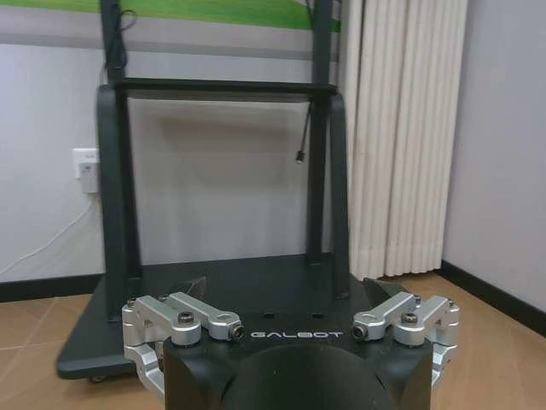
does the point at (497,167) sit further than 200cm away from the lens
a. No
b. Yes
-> a.
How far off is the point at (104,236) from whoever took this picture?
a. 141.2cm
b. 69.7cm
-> b.
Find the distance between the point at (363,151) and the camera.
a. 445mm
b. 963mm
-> b.
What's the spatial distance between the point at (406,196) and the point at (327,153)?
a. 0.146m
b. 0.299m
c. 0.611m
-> b.
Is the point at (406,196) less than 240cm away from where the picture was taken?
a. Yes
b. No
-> a.
